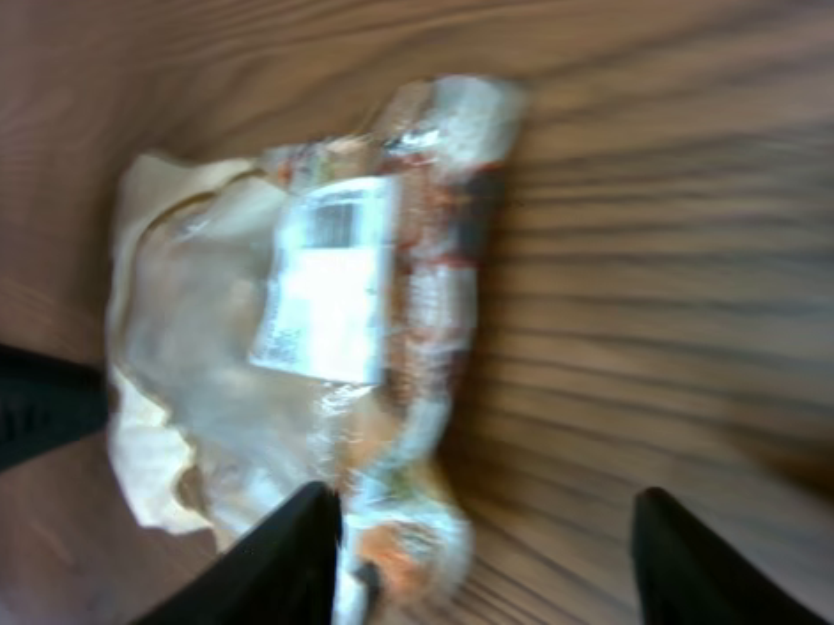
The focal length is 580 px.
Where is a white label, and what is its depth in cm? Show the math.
Position in the image: (321, 333)
Edges: (314, 375), (332, 185)
Size in the image = √((332 − 314)² + (375 − 185)²) = 191 px
Real size ≈ 4.7 cm
Distance = focal length × real size ÷ size in the image = 580 × 4.7 ÷ 191 = 14.3 cm
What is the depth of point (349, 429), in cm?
13.7
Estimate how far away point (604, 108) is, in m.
0.122
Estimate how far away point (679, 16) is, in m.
0.111
